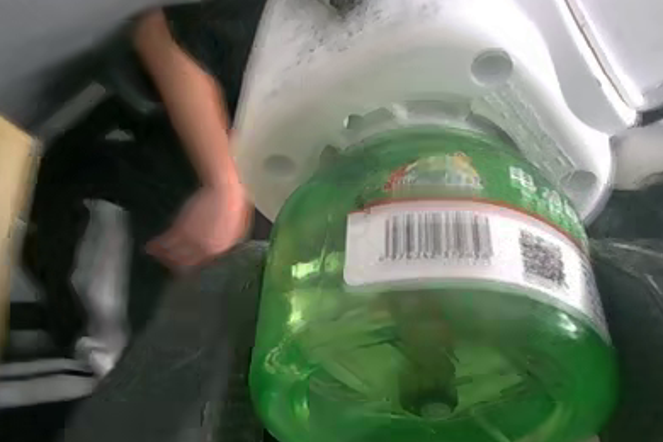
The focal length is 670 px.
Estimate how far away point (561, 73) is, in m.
0.097
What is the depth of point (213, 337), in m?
0.071
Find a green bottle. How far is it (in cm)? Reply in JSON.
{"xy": [436, 322], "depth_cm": 6.8}
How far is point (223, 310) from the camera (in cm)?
7.5
